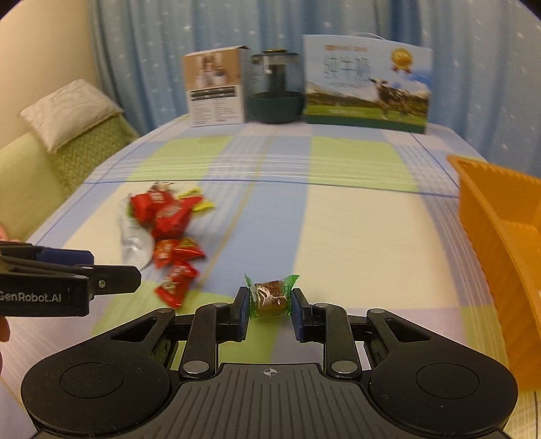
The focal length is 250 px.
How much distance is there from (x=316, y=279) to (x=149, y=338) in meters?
0.153

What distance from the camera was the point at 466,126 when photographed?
52.7 centimetres

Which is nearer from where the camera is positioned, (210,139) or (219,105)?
(210,139)

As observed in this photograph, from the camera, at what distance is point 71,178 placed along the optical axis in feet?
2.868

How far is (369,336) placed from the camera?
0.081m

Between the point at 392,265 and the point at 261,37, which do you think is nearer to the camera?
the point at 392,265

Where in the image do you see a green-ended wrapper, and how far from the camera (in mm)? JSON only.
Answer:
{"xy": [271, 298], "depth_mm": 141}

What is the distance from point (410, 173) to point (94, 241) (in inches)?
17.17

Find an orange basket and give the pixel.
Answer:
(500, 243)

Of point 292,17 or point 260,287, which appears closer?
point 260,287

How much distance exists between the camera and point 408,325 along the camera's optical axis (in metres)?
0.073

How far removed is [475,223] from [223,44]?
96.0 centimetres

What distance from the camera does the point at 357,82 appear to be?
43.3 centimetres

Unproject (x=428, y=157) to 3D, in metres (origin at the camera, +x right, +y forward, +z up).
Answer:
(0.276, 0.365, 0.133)

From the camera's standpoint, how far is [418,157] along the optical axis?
1.195 feet

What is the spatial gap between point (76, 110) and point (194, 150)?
36.60 inches

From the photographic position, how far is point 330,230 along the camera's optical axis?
244mm

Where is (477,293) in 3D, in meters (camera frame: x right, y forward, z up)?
(0.184, 0.164, -0.053)

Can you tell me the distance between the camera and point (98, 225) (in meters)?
0.282
